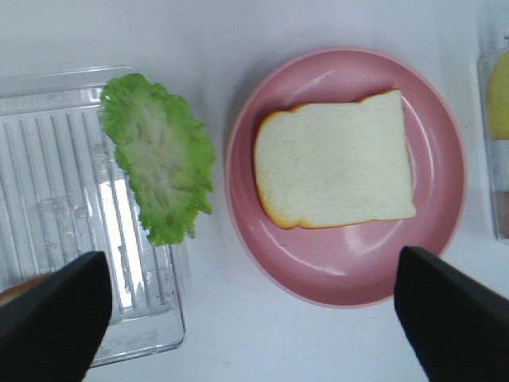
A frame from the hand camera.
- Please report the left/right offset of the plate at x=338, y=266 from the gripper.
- From here, 7.7cm to the right.
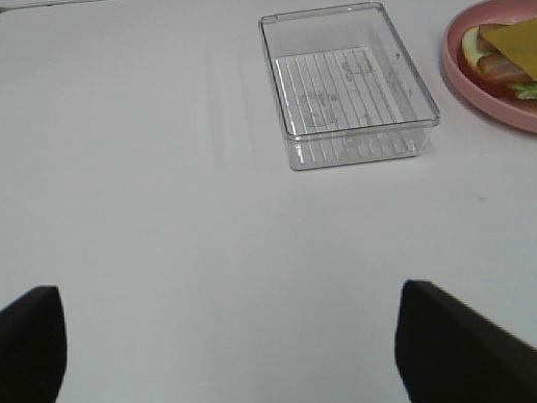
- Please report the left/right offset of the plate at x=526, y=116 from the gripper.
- From here, 27.3cm to the right.
